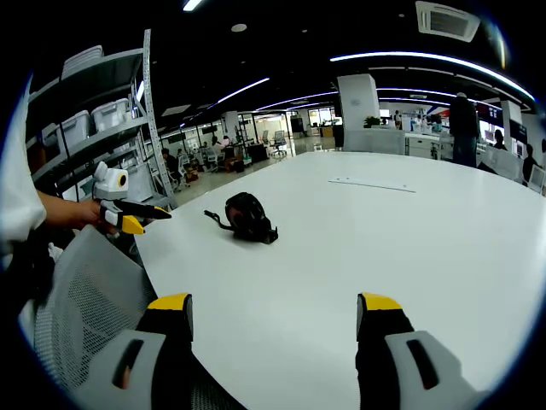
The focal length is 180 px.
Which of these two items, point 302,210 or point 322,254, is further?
point 302,210

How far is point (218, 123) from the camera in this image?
5162 millimetres

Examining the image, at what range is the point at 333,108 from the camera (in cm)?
469.8

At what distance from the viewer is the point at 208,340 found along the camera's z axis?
0.164 metres

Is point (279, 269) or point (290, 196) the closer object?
point (279, 269)

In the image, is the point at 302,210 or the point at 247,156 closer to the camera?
the point at 302,210

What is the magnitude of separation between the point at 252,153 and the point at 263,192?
443.8 cm

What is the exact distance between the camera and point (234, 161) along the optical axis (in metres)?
4.473

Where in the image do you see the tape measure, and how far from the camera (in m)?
(249,216), 0.322 m

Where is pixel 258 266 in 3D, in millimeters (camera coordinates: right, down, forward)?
(-29, 88, 277)

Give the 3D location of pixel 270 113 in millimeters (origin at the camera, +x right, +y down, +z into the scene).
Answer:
(-196, -3043, 5022)

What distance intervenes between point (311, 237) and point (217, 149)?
5.445 meters

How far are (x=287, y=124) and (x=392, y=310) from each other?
5.752m

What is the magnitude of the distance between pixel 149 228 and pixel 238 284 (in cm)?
46.0

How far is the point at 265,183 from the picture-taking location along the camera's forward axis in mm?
692

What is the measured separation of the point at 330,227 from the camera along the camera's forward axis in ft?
1.116

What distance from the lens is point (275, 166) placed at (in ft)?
3.022

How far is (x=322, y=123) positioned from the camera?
4.934 m
